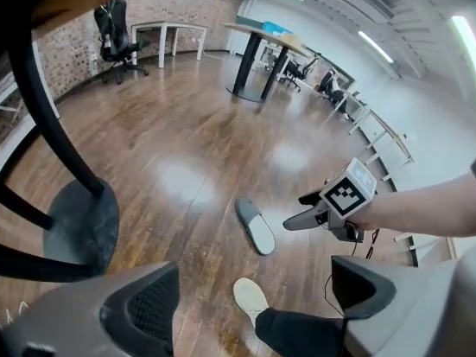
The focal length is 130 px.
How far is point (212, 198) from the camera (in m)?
0.68
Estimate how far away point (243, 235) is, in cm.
64.9
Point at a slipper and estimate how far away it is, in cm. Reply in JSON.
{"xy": [256, 226], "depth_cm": 65.8}
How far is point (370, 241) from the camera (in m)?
1.06
